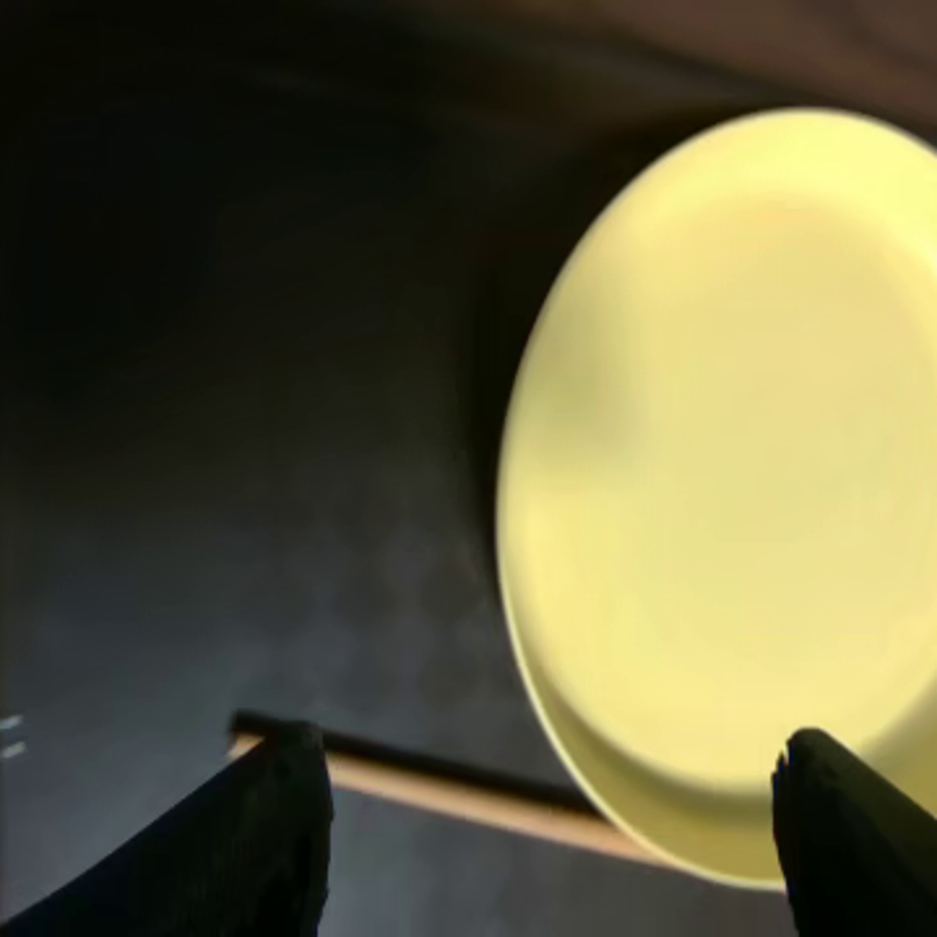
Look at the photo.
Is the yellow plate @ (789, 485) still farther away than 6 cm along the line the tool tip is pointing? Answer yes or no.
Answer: Yes
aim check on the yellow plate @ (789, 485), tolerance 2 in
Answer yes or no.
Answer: No
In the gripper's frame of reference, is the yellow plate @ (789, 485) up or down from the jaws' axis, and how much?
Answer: 2.8 cm down
